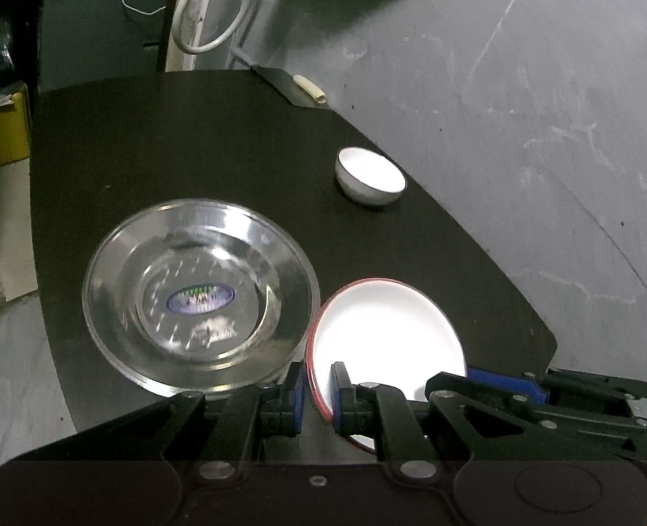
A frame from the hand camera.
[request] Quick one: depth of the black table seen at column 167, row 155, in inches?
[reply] 13.4 inches
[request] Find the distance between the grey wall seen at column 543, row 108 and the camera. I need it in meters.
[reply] 0.317 meters
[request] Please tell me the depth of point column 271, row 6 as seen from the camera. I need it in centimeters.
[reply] 58.7 centimeters
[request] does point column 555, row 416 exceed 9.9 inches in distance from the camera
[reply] Nope
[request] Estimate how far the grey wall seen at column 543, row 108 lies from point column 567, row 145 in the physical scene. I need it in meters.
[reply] 0.051 meters
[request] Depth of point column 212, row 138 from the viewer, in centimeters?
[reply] 38.7 centimeters
